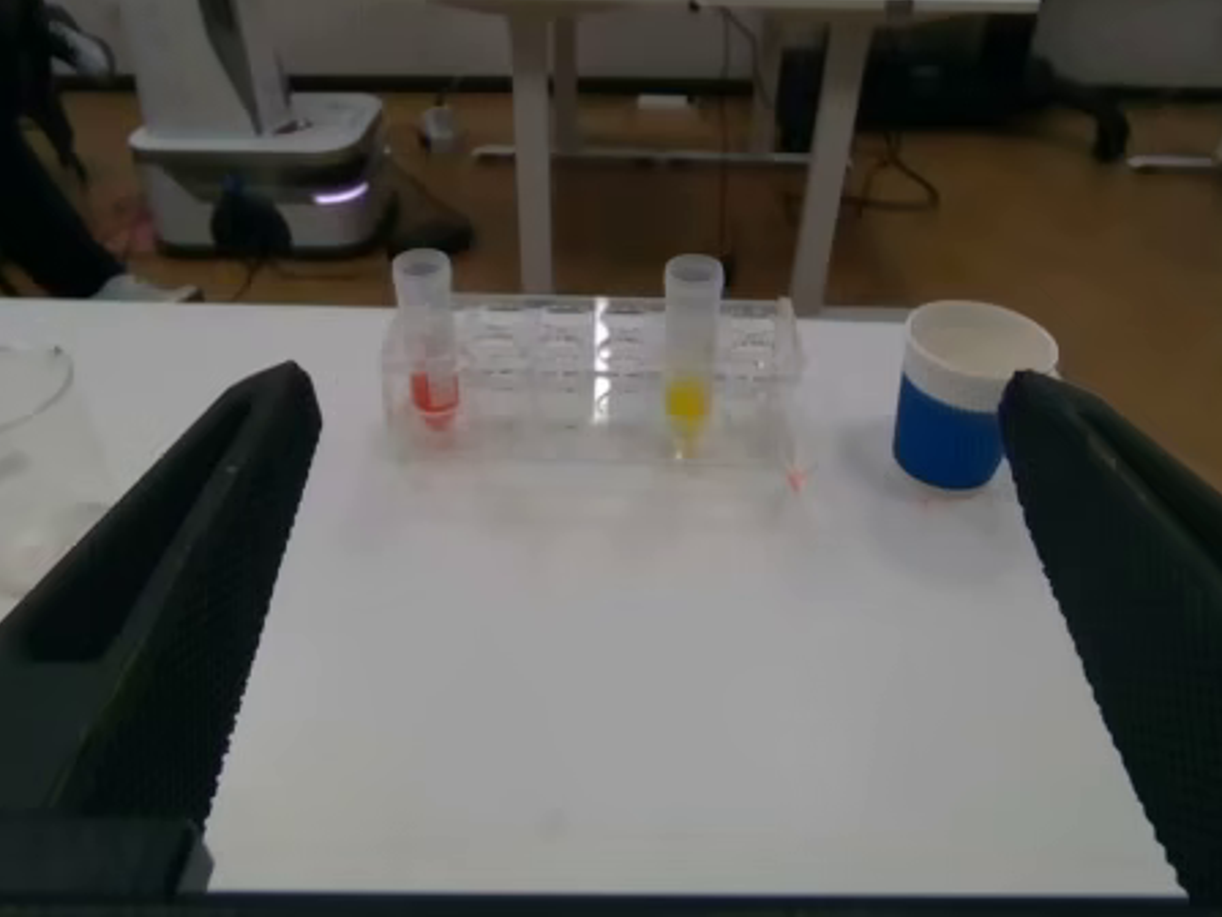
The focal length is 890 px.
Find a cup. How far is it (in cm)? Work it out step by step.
Position in the image: (977, 342)
Edge pixels: (963, 489), (988, 303)
Size in the image = sqrt((988 - 963)^2 + (489 - 303)^2) = 188 px
Physical size: about 10.5 cm
Depth = focal length * physical size / size in the image = 890 * 10.5 / 188 = 49.7 cm
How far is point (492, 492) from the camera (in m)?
0.512
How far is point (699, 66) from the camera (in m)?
3.308
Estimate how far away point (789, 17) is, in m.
1.521
